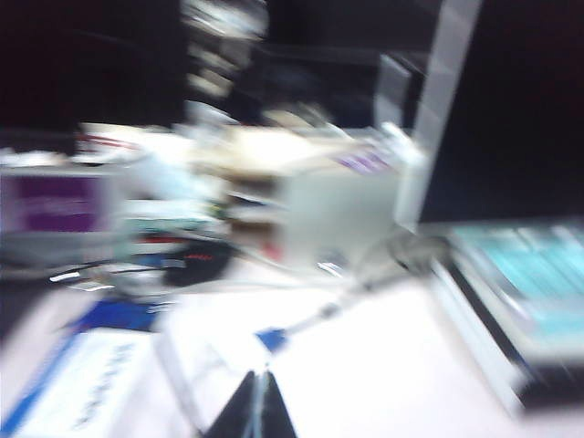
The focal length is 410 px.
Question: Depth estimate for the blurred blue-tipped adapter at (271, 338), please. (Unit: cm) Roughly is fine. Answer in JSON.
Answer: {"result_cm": 49}

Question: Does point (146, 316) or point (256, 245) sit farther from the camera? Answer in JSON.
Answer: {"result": "point (256, 245)"}

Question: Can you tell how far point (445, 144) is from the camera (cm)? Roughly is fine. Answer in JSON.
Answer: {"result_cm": 36}

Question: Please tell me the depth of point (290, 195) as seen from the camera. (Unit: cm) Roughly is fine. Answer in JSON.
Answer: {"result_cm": 57}

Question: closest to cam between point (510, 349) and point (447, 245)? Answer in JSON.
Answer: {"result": "point (510, 349)"}

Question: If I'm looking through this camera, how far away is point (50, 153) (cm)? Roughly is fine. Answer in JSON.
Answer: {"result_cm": 59}

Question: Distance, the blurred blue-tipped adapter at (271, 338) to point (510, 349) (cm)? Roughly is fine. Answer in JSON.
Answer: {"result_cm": 26}

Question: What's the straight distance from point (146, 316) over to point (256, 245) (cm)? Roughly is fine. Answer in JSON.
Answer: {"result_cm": 22}

